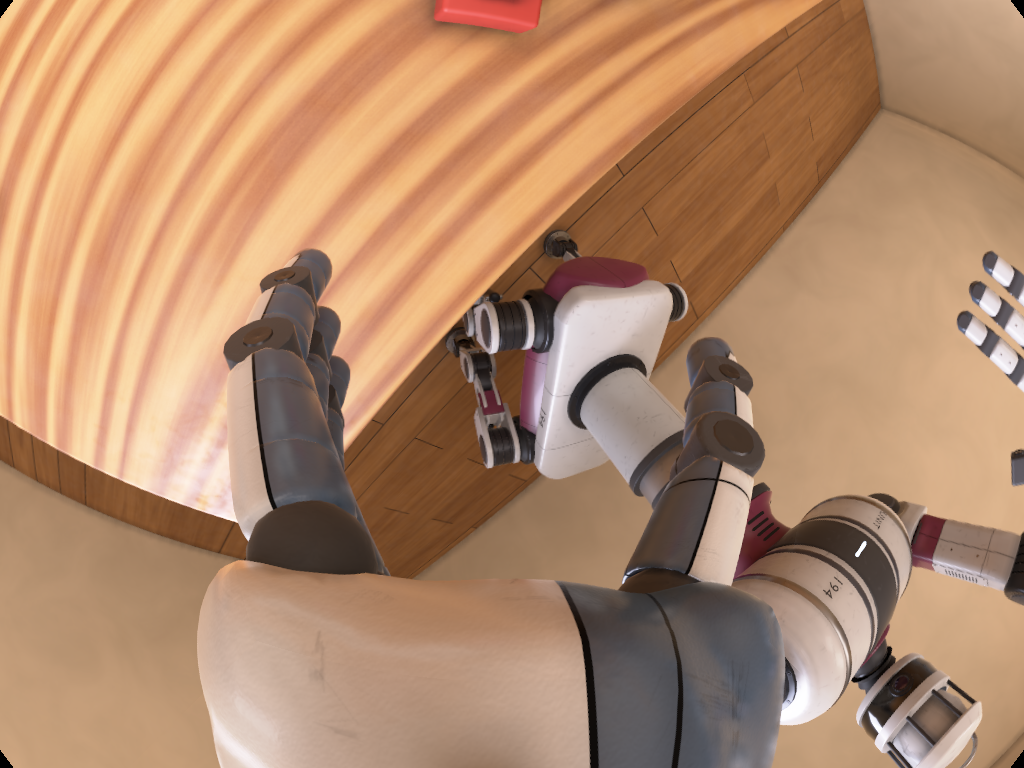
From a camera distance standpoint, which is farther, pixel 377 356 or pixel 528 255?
pixel 528 255

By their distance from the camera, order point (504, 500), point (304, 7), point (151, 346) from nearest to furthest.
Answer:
point (304, 7)
point (151, 346)
point (504, 500)

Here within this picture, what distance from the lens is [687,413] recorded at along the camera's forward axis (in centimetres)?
11.0

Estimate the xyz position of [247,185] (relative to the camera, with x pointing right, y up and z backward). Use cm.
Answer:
(-18.5, 13.9, -19.5)

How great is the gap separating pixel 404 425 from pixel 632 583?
137.8cm

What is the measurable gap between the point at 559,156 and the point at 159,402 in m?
0.43

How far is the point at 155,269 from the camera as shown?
190mm

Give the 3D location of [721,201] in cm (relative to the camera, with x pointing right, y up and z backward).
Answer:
(86.9, 75.7, -128.2)

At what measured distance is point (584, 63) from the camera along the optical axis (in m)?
0.23

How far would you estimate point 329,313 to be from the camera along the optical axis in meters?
0.13

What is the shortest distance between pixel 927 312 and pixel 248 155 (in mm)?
2175

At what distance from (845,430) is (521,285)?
1.40m

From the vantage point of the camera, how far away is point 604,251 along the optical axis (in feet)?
4.05

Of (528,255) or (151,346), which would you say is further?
(528,255)

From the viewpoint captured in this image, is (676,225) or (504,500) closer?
(676,225)

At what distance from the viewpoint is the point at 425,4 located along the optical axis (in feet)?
0.53

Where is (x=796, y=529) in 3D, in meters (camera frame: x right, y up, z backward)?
(0.396, -0.203, -0.397)

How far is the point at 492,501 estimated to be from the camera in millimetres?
1946

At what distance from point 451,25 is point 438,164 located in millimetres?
111

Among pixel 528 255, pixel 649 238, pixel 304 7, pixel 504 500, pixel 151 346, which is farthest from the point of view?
pixel 504 500

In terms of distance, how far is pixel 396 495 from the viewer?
1.61m

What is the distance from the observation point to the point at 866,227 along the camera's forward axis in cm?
123.1

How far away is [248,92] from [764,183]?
1904 millimetres
